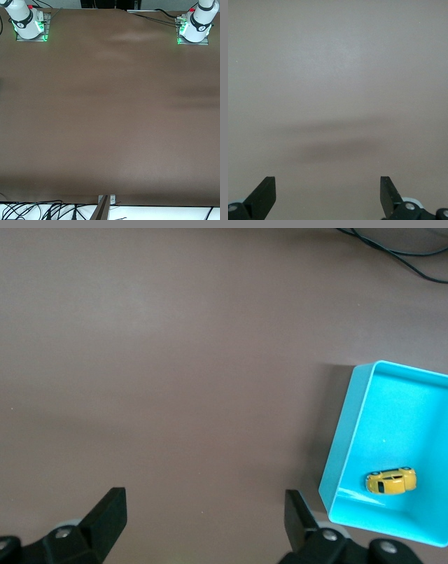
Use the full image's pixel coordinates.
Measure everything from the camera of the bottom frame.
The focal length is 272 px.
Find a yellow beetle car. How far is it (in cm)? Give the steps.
Pixel: (391, 482)
Edges: (391, 470), (391, 494)
Span in pixels = 494 - 470 = 24 px
Actual span ≈ 5.0 cm
Depth = focal length * actual span / span in pixels = 272 * 5.0 / 24 = 56.7 cm
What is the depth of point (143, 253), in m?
0.57
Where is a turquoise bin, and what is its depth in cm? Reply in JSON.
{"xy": [348, 438], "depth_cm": 49.0}
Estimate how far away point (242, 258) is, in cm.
56.3
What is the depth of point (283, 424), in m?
0.60
